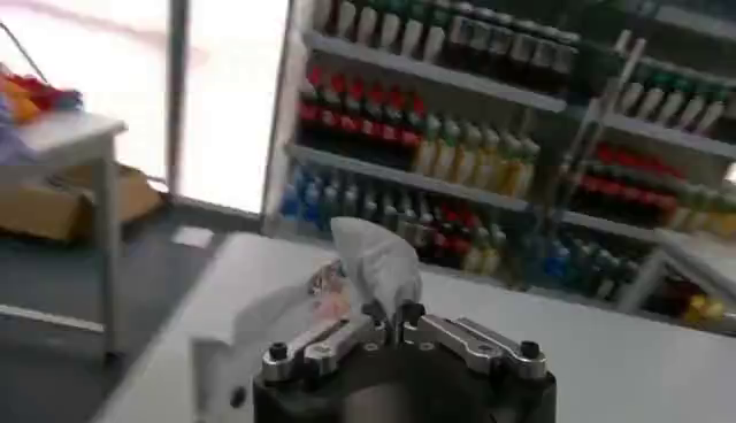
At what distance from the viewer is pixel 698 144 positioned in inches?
50.82

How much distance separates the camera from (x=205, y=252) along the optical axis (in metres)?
1.76

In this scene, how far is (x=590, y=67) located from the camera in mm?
1178

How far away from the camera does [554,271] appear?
1.45m

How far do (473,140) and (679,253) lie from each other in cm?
71.7

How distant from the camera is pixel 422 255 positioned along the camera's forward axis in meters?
1.46

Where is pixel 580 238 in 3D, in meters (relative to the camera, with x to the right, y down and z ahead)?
(0.866, 0.090, 1.548)

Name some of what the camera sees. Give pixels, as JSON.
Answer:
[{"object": "shirt", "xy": [366, 267]}]

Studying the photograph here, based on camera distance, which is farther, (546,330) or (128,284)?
(128,284)

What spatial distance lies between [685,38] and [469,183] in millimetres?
874

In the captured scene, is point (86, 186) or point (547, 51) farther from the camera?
point (86, 186)

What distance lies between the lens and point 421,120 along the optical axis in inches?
51.41

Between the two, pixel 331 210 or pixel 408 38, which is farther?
pixel 331 210

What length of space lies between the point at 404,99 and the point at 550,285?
909mm

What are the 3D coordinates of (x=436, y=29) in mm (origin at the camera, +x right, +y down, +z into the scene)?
(213, -593, 1195)

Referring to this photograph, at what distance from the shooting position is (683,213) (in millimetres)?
1392

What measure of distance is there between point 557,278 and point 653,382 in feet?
3.38

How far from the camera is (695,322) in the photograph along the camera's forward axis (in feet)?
5.15
